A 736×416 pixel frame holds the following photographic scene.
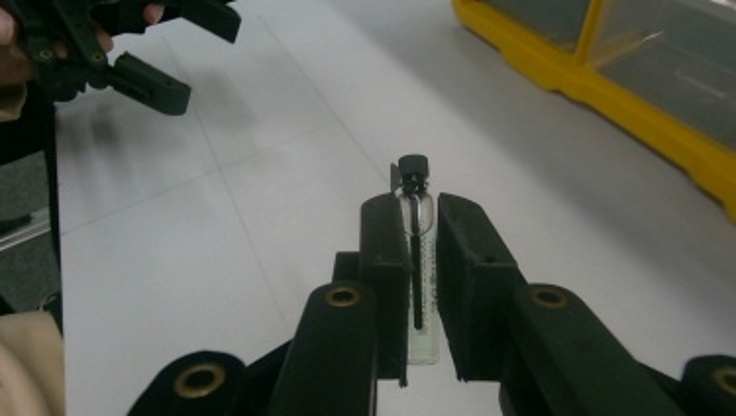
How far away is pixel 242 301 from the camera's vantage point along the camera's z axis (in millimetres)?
232

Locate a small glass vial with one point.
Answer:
(417, 269)

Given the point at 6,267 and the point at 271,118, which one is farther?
the point at 6,267

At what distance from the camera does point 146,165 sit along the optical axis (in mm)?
307

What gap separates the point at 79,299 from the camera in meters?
0.24

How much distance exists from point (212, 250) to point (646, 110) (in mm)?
275

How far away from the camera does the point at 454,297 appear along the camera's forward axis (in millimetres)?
80

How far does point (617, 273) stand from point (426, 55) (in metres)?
0.23

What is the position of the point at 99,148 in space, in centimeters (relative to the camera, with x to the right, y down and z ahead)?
(-20.2, -4.5, 32.3)

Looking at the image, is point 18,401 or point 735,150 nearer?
point 735,150

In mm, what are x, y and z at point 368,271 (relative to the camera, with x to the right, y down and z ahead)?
(0, 11, 75)

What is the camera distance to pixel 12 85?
0.32 meters

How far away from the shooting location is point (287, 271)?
241 millimetres

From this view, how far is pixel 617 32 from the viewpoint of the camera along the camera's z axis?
25.5 cm

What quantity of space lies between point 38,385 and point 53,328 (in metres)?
0.09

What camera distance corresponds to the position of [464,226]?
0.279 feet

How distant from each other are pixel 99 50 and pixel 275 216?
5.20 inches
